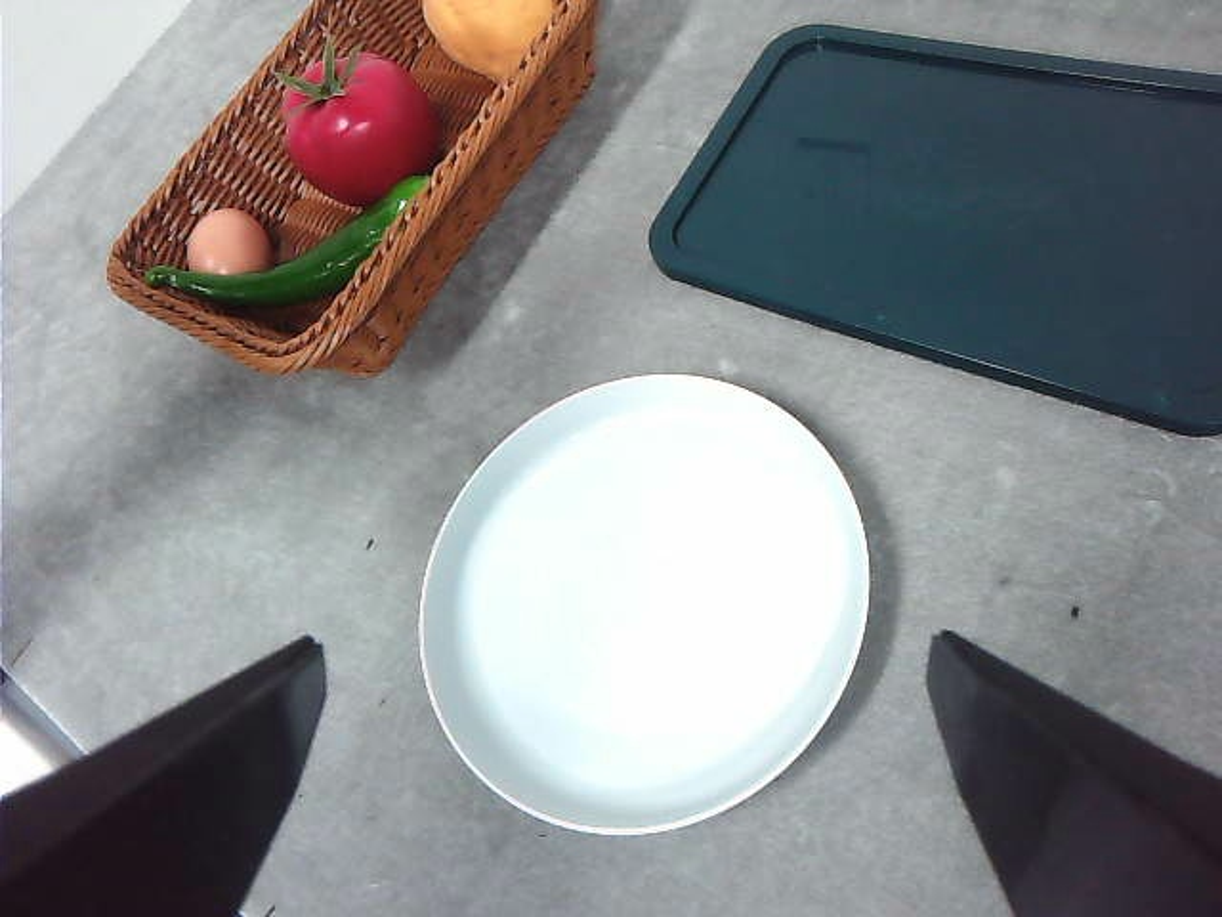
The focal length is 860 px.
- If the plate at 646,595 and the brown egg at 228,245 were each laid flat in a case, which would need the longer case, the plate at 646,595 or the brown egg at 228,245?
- the plate
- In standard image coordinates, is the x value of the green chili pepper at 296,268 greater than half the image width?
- no
